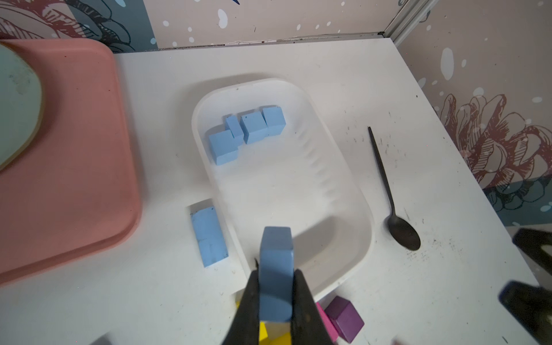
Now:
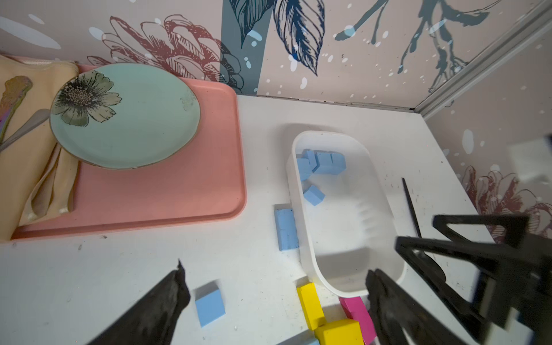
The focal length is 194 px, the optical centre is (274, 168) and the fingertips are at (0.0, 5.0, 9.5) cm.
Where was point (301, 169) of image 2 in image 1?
[219, 148]
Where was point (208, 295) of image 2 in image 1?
out of view
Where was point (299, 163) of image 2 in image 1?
[213, 141]
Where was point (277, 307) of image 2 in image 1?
[203, 340]
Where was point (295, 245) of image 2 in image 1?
[223, 255]
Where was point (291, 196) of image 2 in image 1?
[211, 189]
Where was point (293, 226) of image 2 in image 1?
[218, 229]
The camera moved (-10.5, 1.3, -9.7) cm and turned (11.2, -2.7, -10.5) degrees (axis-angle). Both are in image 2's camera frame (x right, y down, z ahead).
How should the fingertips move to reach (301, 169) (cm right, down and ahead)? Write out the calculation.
In image 1: (219, 148)
Lens distortion: small
Without the rotation = (219, 148) rotated by (-11.2, 2.7, 10.5) degrees = (230, 177)
Parallax in x = 230 - 301 = -71 px
Pixels from centre = 230 - 274 = -44 px
Depth = (focal length * move right - pixels from centre * move ahead) / parallax = (194 * (-10.5) - (-44) * (-9.7)) / (-71) = (-2037 - 426.8) / (-71) = -2463.8 / (-71) = 34.7 cm
Right of the camera = (x - centre x) * depth / focal length = (301 - 274) * 34.7 / 194 = 4.8 cm
Down from the camera = (y - centre y) * depth / focal length = (169 - 168) * 34.7 / 194 = 0.2 cm
From the fingertips = (right, down, depth) - fingertips = (4.8, 0.2, 34.7) - (0.0, 5.0, 9.5) = (4.8, -4.8, 25.2) cm
Between the fingers? no
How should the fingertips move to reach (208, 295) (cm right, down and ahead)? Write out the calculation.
In image 1: out of view, so can't triangulate
Depth: about 24.3 cm
Right of the camera: about -8.3 cm
Down from the camera: about 14.9 cm
From the fingertips = (right, down, depth) - fingertips = (-8.3, 14.9, 24.3) - (0.0, 5.0, 9.5) = (-8.3, 9.9, 14.8) cm
Between the fingers? no
